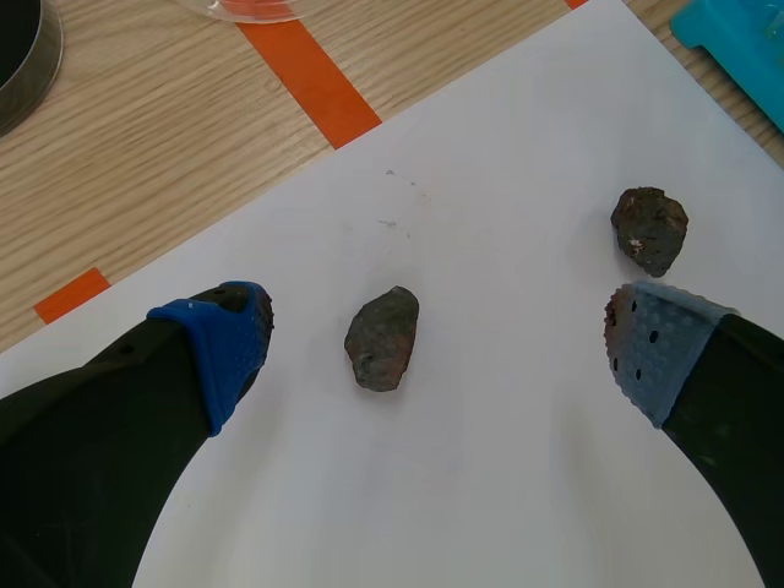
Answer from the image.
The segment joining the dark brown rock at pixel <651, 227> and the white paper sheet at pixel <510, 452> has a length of 3.3 inches.
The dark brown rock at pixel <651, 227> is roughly 1.0 inches across.
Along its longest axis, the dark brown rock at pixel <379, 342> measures 1.2 inches.
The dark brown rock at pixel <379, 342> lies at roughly 5.1 inches from the camera.
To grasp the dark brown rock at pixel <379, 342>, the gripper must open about 0.7 inches.
